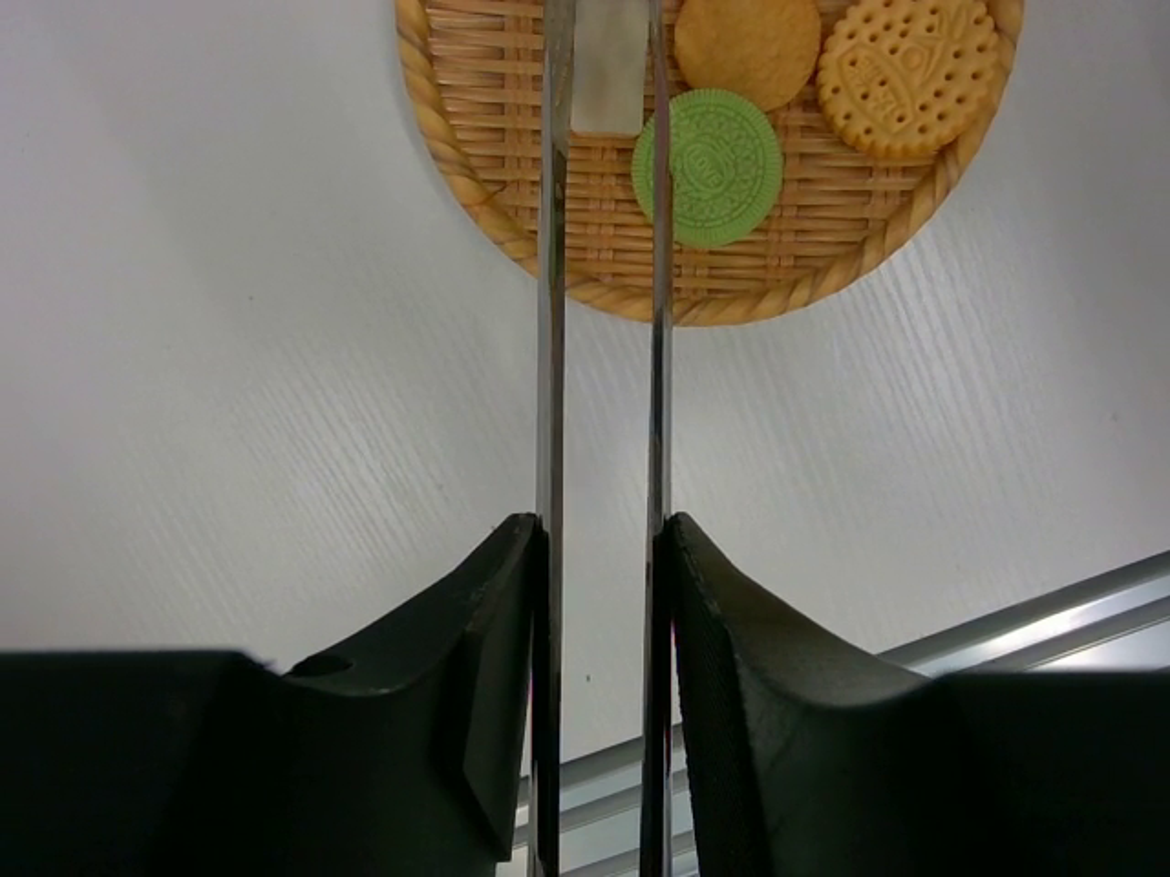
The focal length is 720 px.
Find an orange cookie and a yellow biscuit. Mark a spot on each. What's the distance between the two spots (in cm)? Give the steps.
Orange cookie: at (746, 46), depth: about 20.8 cm
Yellow biscuit: at (909, 79), depth: about 19.9 cm
Offset across the image: about 4.6 cm
Depth offset = 20.8 - 19.9 = 0.9 cm
Distance = sqrt(offset across the image^2 + depth offset^2) = sqrt(4.6^2 + 0.9^2) = 4.7 cm
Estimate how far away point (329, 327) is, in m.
0.250
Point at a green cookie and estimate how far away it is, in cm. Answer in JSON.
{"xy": [710, 169], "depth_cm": 21.1}
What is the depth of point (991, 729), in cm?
3.2
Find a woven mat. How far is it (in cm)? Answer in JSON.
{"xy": [733, 296], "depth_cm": 22.3}
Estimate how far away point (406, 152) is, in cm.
23.4
